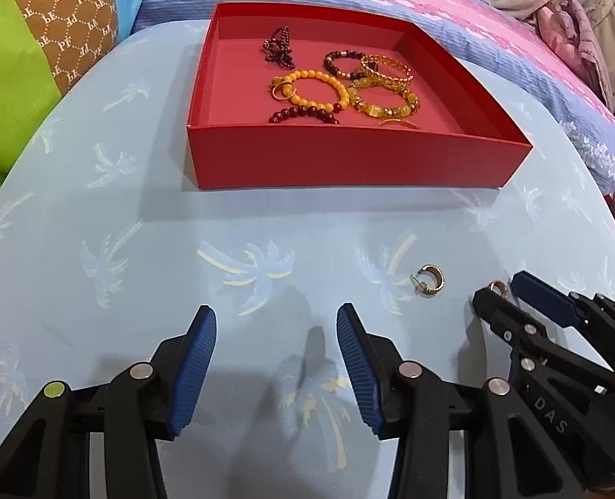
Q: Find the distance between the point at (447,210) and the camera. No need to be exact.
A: approximately 20 cm
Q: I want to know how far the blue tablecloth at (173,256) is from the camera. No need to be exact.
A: approximately 15 cm
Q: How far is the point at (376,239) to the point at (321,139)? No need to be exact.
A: approximately 7 cm
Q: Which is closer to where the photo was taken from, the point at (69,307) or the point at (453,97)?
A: the point at (69,307)
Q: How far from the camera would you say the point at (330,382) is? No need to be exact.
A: approximately 14 cm
